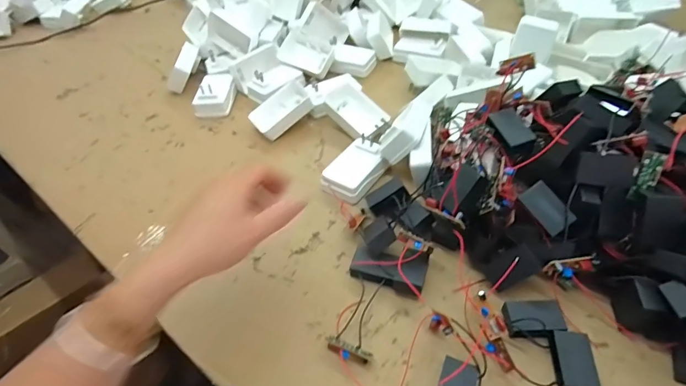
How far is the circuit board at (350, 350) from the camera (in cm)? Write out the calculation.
Edge pixels: (326, 340), (371, 360)
Physical size ~ 4.5 cm
Apparent size = sqrt((371 - 326)**2 + (360 - 340)**2) = 49 px
Focal length ~ 400 px
Distance = focal length * physical size / apparent size = 400 * 4.5 / 49 = 36.7 cm
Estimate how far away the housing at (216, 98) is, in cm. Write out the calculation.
Edge pixels: (194, 96), (235, 96)
Physical size ~ 6.6 cm
Apparent size = 235 - 194 = 41 px
Distance = focal length * physical size / apparent size = 400 * 6.6 / 41 = 64.4 cm
